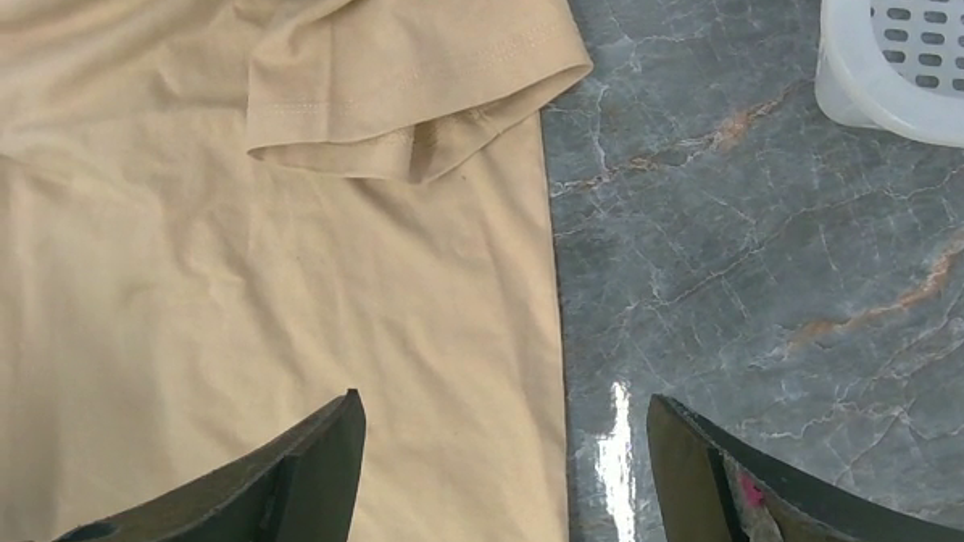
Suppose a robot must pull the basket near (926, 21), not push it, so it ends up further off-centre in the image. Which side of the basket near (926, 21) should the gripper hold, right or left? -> Right.
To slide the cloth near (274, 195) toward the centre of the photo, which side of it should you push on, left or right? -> Left.
